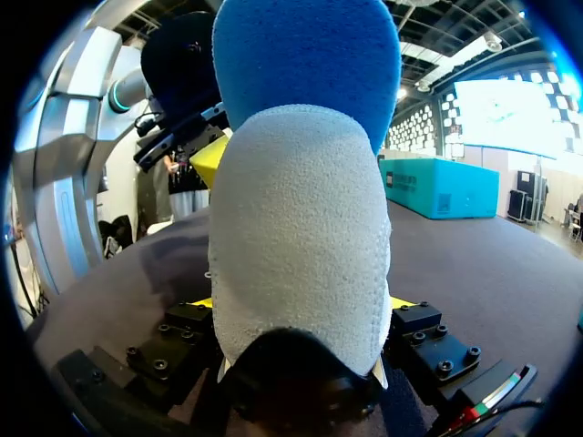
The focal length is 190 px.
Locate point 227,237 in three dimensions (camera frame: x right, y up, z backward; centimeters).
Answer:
(-2.5, -0.4, -5.8)

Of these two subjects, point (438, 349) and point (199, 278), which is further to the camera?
point (199, 278)

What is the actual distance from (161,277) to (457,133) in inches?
244.48

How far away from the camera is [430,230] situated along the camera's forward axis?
12.12 inches

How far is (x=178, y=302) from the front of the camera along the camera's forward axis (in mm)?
142

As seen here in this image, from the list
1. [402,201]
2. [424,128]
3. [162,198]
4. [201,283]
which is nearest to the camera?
[201,283]

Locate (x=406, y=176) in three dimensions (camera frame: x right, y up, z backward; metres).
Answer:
(0.290, 0.135, -0.475)

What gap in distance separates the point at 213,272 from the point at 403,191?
0.560 metres

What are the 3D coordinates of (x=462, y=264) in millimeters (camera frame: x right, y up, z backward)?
(204, -52, -181)

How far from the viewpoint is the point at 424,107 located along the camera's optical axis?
442.7cm

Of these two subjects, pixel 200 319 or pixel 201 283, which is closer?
pixel 200 319

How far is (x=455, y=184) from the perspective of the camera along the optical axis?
0.344m

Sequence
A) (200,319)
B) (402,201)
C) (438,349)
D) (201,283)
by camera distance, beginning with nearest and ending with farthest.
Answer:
(438,349) → (200,319) → (201,283) → (402,201)

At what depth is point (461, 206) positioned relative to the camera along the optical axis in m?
0.359

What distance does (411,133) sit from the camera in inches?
201.64

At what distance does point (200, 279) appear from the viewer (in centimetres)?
18.3

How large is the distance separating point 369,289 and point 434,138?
6360 millimetres

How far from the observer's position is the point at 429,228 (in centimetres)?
31.5

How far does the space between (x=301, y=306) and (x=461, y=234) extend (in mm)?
372

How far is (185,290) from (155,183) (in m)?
2.789

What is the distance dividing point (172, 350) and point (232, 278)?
0.039m

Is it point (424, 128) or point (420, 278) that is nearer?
point (420, 278)

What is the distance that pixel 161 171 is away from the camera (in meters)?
2.029
